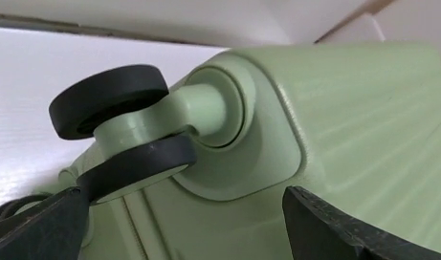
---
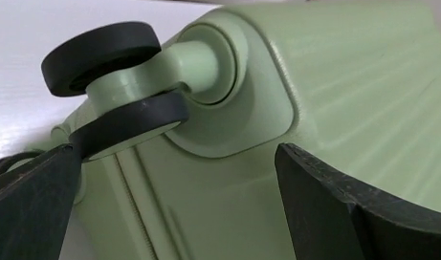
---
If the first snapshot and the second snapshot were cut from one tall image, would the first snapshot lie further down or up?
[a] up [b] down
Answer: a
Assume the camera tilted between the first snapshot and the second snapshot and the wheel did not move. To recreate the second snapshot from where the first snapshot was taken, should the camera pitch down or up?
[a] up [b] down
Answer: b
